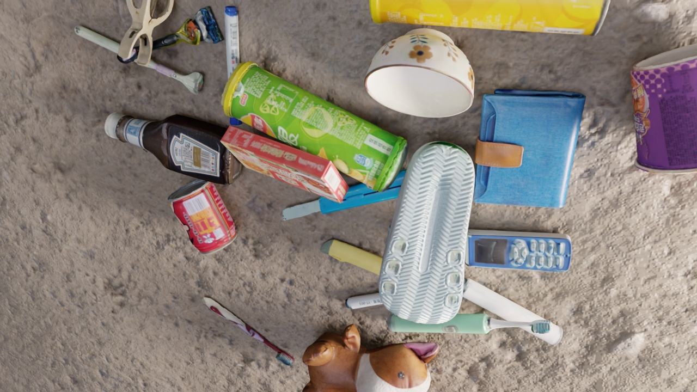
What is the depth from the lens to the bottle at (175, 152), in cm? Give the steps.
Edges: (104, 126), (242, 166)
Real size across the view ~ 19.7 cm
Apparent size = sqrt((242 - 104)**2 + (166 - 126)**2) = 144 px
Focal length ~ 500 px
Distance from the camera = focal length * real size / apparent size = 500 * 19.7 / 144 = 68.4 cm
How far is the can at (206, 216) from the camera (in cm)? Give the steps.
Edges: (186, 184), (220, 249)
Real size across the view ~ 10.5 cm
Apparent size = sqrt((220 - 186)**2 + (249 - 184)**2) = 73 px
Distance from the camera = focal length * real size / apparent size = 500 * 10.5 / 73 = 71.9 cm
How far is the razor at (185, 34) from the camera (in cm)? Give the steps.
Edges: (119, 61), (216, 21)
Real size across the view ~ 12.9 cm
Apparent size = sqrt((216 - 119)**2 + (61 - 21)**2) = 105 px
Distance from the camera = focal length * real size / apparent size = 500 * 12.9 / 105 = 61.4 cm
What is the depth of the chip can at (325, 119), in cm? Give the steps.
Edges: (227, 80), (401, 169)
Real size across the view ~ 23.2 cm
Apparent size = sqrt((401 - 227)**2 + (169 - 80)**2) = 195 px
Distance from the camera = focal length * real size / apparent size = 500 * 23.2 / 195 = 59.5 cm
